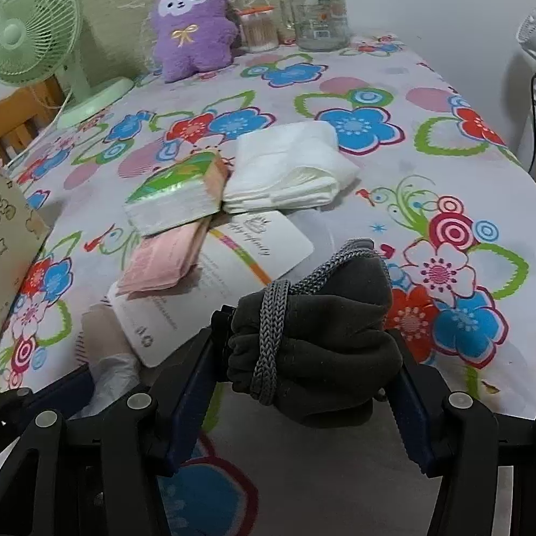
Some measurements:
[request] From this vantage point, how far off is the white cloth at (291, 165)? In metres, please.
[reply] 0.185 metres.
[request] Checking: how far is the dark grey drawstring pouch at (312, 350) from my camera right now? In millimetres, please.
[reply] 94 millimetres.
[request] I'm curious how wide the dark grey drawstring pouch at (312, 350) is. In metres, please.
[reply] 0.051 metres.
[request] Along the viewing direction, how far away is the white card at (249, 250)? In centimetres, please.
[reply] 17.4 centimetres.
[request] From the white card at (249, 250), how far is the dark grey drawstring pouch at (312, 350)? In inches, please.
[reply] 3.6 inches.
